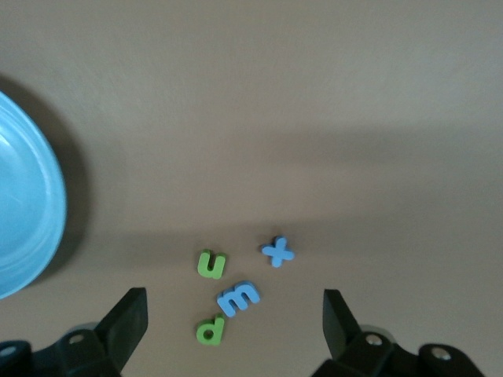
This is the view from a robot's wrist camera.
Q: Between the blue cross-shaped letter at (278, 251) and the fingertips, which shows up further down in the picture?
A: The fingertips
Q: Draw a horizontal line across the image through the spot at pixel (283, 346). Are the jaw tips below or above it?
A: Above
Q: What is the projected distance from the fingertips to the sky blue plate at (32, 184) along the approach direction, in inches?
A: 3.7 in
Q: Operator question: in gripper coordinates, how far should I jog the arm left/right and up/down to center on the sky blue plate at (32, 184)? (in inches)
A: Left by 6.9 in and up by 2.4 in
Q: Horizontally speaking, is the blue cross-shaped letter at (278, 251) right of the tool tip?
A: Yes
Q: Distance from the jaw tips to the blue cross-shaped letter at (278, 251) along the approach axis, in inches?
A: 4.6 in
